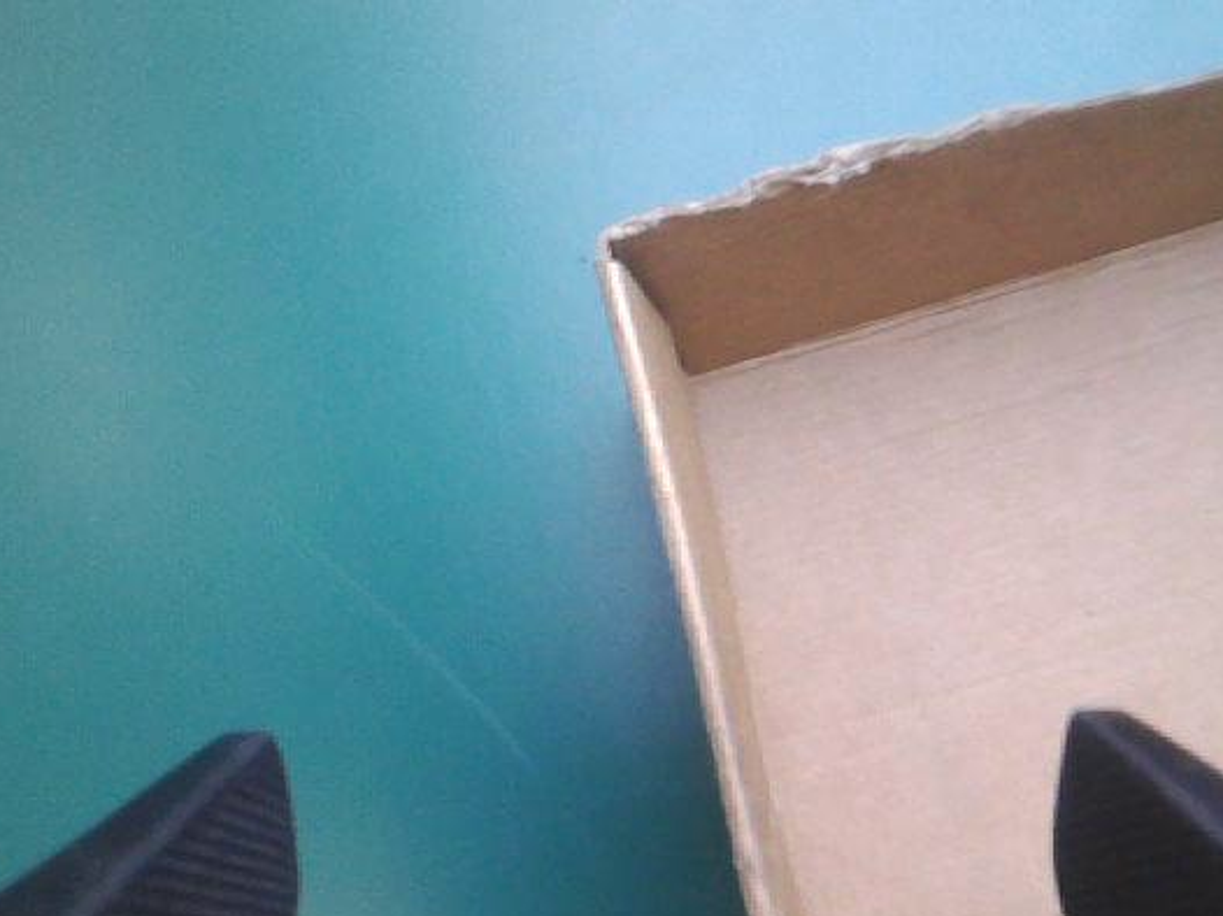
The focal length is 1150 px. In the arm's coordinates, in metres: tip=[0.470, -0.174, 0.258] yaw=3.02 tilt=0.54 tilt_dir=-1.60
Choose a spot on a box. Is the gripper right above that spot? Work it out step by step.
Box: pixel (1024, 405)
Where the gripper would land: (711, 738)
Offset right in the picture: about 0.084 m
Offset up in the picture: about 0.084 m
Picture right, in the arm's axes = (cos(yaw), sin(yaw)) = (cos(3.02), sin(3.02)) = (-0.993, 0.121)
Picture up, in the arm's axes = (-sin(yaw), cos(yaw)) = (-0.121, -0.993)
Move = offset right * picture right + offset up * picture up = 0.084 * (-0.993, 0.121) + 0.084 * (-0.121, -0.993) = (-0.094, -0.073) m
Target = tip + move = (0.470, -0.174) + (-0.094, -0.073) = (0.376, -0.247) m
Length of the move = sqrt((-0.094)^2 + (-0.073)^2) = 0.119 m
Lined up (within 0.02 m)? 0.119 >= 0.02, so no
